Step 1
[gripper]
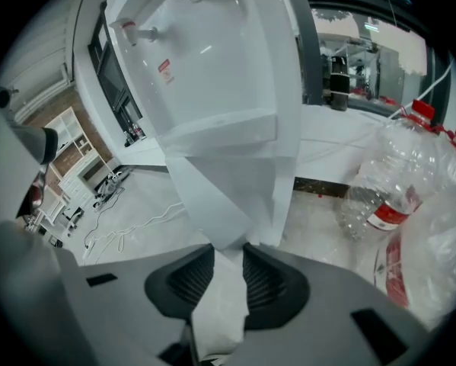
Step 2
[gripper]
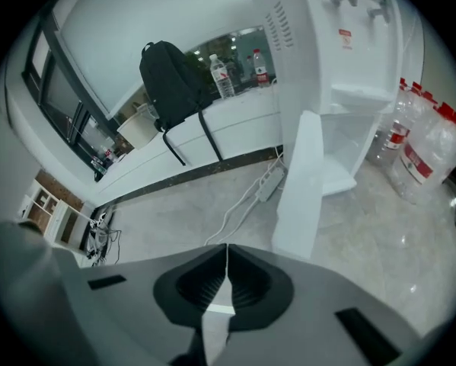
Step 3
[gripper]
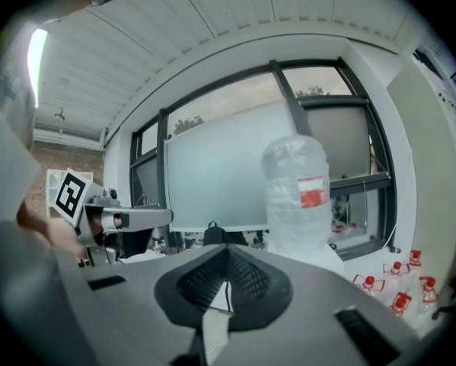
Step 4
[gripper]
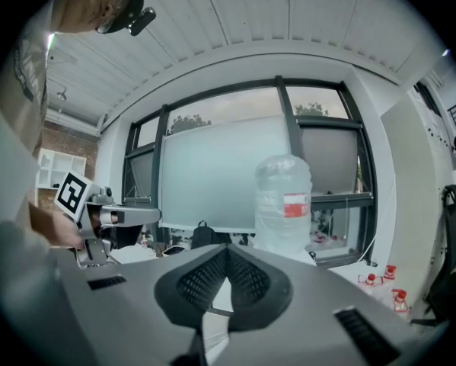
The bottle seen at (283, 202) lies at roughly 42.4 centimeters from the camera.
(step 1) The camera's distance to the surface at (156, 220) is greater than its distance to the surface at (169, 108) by 46.2 centimeters.
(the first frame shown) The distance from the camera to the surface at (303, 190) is 53.1 centimeters.
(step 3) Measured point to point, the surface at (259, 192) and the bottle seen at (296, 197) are 70.9 centimeters apart.
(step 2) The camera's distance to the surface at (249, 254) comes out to 8.4 centimeters.
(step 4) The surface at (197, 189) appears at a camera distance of 129.2 centimeters.
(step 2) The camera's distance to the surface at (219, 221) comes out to 56.2 centimeters.
